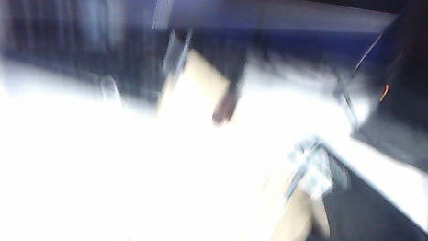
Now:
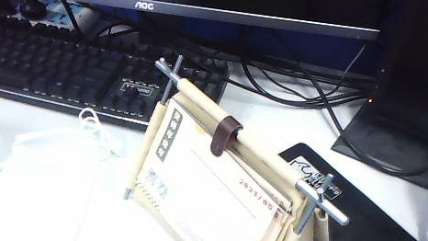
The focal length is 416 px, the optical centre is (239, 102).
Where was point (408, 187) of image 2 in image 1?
[421, 177]
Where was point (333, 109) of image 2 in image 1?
[351, 96]
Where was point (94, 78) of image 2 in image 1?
[118, 56]
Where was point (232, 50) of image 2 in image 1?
[256, 36]
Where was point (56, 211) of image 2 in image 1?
[73, 173]
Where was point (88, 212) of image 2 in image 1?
[101, 177]
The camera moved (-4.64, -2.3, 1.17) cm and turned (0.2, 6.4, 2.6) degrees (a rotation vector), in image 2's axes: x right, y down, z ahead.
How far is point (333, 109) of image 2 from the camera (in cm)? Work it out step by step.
In image 1: (351, 96)
Lens distortion: small
Without the rotation = (351, 96) rotated by (-0.2, -6.4, -2.6) degrees = (302, 94)
Disparity in x = 302 - 333 = -31 px
Pixels from centre = 302 - 239 = 63 px
Depth = (focal length * move right - pixels from centre * move ahead) / disparity = (416 * (-4.64) - 63 * 1.17) / (-31) = (-1930.24 - 73.71) / (-31) = -2003.95 / (-31) = 64.6 cm
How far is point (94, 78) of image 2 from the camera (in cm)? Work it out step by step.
In image 1: (118, 56)
Lens distortion: small
Without the rotation = (118, 56) rotated by (-0.2, -6.4, -2.6) degrees = (64, 62)
Disparity in x = 64 - 94 = -30 px
Pixels from centre = 64 - 239 = -175 px
Depth = (focal length * move right - pixels from centre * move ahead) / disparity = (416 * (-4.64) - (-175) * 1.17) / (-30) = (-1930.24 - (-204.75)) / (-30) = -1725.49 / (-30) = 57.5 cm
